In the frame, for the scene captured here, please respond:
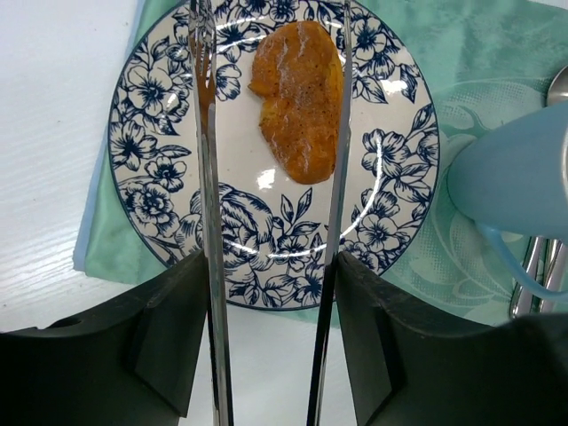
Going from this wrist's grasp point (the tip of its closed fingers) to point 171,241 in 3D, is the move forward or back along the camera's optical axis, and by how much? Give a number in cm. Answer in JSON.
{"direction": "forward", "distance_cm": 6.7}

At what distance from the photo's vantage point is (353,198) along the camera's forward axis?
24.5 centimetres

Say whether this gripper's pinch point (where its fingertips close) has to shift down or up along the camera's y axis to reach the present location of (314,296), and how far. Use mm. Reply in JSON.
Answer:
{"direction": "down", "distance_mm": 35}

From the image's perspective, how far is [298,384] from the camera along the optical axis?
0.249 meters

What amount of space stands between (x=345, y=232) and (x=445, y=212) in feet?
0.276

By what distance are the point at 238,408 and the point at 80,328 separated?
20.9 cm

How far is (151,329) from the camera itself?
3.32 inches

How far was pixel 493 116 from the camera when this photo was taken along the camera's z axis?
0.268 m

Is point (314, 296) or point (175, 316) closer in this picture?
point (175, 316)

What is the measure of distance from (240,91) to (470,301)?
232 millimetres

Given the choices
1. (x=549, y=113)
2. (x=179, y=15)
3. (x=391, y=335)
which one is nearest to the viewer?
(x=391, y=335)

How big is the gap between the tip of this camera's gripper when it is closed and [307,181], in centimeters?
9.7

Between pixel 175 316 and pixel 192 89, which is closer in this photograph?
pixel 175 316

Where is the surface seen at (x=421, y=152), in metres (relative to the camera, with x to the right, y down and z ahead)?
(0.095, -0.046, 0.244)

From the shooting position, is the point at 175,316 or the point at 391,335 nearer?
the point at 391,335

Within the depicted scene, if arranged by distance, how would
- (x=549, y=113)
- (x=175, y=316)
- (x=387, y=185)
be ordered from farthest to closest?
(x=387, y=185), (x=549, y=113), (x=175, y=316)

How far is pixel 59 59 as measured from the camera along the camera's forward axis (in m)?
0.221

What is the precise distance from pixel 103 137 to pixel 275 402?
21.5 cm

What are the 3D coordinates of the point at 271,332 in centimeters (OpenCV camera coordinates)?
(-1.1, 8.1, 24.5)

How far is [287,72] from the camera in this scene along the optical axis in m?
0.211

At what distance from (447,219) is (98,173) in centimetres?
24.9

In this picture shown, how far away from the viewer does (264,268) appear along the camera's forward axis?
232 millimetres

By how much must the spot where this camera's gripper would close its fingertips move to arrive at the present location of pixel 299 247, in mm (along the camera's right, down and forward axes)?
(15, 4, 88)

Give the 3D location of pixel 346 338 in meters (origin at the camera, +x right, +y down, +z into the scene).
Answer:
(0.021, 0.042, 0.121)

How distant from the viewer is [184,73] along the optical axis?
224mm

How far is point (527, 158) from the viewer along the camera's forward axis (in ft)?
0.615

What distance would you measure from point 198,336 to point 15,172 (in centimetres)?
18.0
